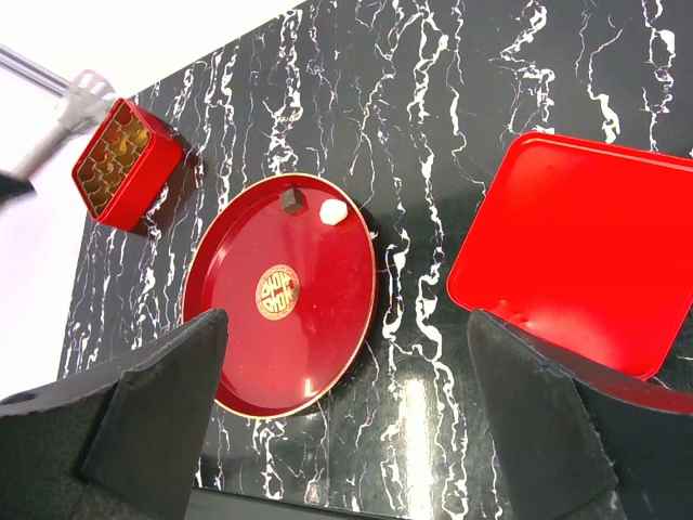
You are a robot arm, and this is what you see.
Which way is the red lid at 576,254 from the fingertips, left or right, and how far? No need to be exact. Right by 0.20 m.
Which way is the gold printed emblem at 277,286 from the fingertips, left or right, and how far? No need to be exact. Left by 0.09 m.
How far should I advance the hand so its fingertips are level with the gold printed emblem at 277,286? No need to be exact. 0.24 m.
